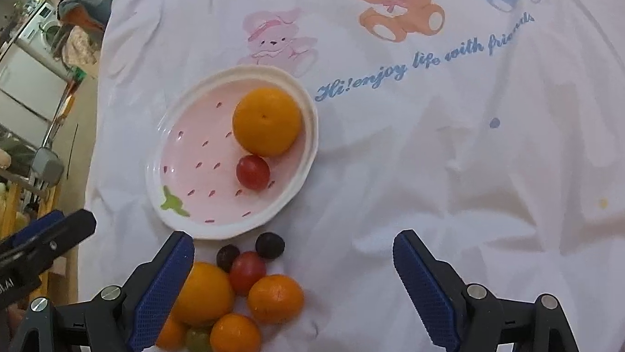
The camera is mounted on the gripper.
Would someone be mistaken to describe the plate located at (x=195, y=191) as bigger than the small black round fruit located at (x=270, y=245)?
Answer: no
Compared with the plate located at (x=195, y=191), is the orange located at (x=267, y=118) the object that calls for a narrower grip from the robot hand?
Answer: yes
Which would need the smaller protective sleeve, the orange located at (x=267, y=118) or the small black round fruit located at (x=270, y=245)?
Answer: the small black round fruit
